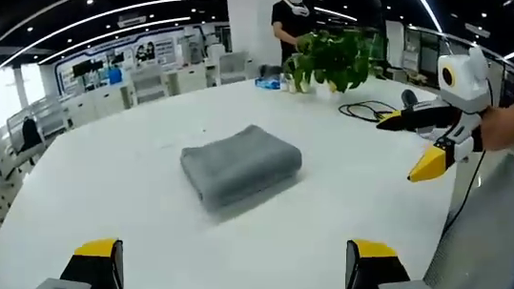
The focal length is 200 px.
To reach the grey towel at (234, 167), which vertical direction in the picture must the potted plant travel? Down.
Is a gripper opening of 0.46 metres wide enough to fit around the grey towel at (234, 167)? Yes.
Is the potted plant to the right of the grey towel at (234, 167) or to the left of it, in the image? Right.
